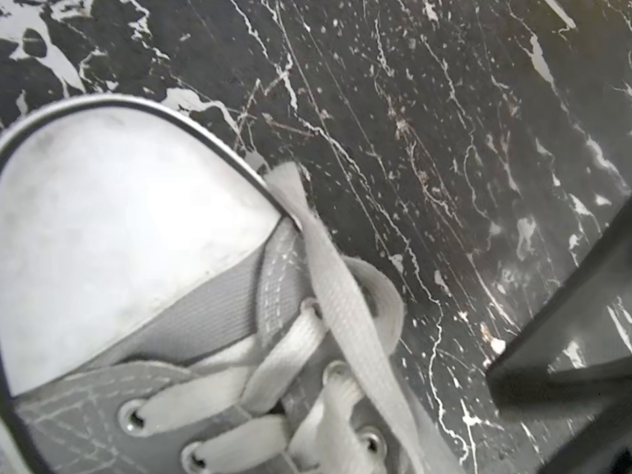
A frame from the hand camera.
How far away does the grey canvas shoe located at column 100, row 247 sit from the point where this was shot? 10.9 centimeters.
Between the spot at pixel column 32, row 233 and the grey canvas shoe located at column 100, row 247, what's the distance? 1.3 centimeters.
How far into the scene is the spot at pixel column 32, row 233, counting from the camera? 10.6 centimeters.
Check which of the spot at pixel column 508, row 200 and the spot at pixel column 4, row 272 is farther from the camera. The spot at pixel column 508, row 200.
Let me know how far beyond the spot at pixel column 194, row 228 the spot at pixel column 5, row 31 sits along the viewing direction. 4.2 centimeters.
